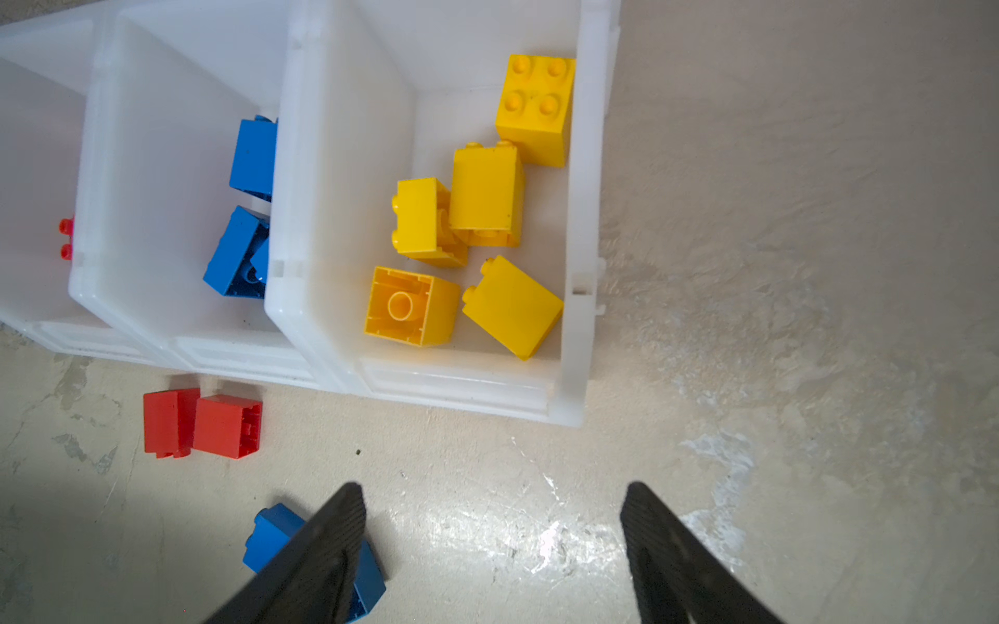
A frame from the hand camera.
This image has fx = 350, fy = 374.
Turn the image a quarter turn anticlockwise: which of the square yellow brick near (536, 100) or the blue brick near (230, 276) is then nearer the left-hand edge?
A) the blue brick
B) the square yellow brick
B

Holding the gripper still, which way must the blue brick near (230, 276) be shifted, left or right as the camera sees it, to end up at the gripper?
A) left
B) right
B

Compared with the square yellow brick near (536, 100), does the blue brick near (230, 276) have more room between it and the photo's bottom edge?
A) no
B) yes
A

